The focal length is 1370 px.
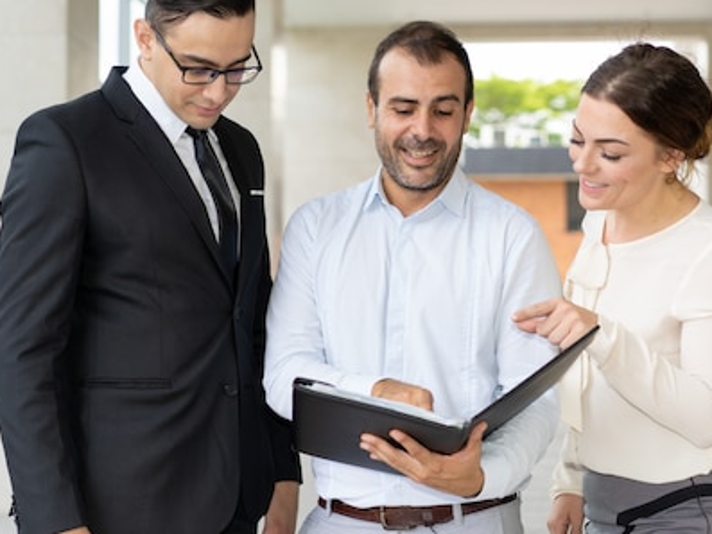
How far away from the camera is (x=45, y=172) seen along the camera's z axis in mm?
2595

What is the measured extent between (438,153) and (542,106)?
46.5 meters

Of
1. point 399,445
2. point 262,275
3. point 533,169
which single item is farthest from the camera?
point 533,169

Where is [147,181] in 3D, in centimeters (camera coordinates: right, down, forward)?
(-41, -17, 270)

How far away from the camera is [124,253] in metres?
2.65

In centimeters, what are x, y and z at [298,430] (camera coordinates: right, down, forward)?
(-11, 30, 255)

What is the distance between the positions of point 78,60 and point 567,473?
7.64 m

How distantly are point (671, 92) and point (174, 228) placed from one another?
39.1 inches

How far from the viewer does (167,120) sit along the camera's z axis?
2.80 metres

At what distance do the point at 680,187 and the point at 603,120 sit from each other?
25 centimetres

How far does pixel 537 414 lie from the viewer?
2.67 metres

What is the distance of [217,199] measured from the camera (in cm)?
285

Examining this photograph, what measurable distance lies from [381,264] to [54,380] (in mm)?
667

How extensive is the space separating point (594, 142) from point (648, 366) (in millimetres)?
465

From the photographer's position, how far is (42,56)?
974 cm

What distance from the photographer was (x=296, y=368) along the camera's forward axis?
265 centimetres

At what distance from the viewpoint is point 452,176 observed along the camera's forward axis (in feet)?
9.03

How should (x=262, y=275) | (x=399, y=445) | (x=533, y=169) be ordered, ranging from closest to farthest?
(x=399, y=445), (x=262, y=275), (x=533, y=169)

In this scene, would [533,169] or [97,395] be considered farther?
[533,169]

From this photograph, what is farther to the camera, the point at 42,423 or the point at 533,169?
the point at 533,169

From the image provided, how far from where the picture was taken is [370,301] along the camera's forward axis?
2711 mm

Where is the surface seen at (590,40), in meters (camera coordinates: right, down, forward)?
(4.14, -4.00, 24.18)

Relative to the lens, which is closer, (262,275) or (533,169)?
(262,275)
